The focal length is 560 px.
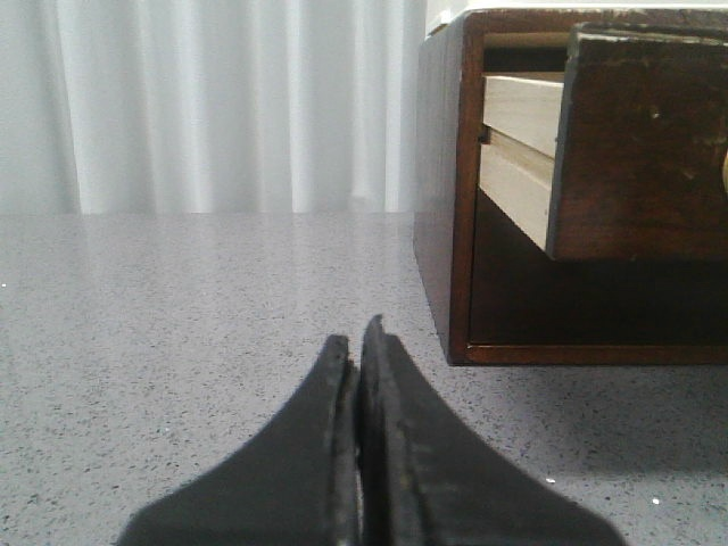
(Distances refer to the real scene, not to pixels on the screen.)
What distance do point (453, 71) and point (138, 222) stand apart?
536 millimetres

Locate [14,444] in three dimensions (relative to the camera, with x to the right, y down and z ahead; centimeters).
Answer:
(-17.6, 9.8, 28.2)

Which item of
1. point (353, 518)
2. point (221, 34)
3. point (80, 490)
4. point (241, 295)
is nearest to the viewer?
point (353, 518)

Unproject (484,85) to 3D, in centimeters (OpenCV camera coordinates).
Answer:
(6.5, -8.9, 30.7)

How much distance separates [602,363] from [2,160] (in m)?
0.76

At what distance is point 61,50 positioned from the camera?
69.6 centimetres

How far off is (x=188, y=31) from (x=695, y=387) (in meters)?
0.65

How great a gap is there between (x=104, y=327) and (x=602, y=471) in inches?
13.58

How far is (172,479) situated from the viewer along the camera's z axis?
0.839ft

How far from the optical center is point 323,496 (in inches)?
2.39

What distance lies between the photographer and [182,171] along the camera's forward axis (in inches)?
29.43

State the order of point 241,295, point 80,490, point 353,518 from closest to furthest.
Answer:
point 353,518, point 80,490, point 241,295

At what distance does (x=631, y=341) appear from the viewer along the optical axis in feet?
1.15

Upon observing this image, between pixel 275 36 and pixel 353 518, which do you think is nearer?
pixel 353 518

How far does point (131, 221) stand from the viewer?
0.74 metres

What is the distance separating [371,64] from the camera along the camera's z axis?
0.71 meters

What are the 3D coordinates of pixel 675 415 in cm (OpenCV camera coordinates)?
(16.7, 9.0, 30.2)

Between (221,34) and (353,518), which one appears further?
(221,34)

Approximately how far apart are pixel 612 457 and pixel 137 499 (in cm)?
22.0

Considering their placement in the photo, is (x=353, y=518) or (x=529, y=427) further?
(x=529, y=427)

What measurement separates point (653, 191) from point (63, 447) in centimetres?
28.9

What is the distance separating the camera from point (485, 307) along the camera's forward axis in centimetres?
34.5

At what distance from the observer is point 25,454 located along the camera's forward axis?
0.27 meters
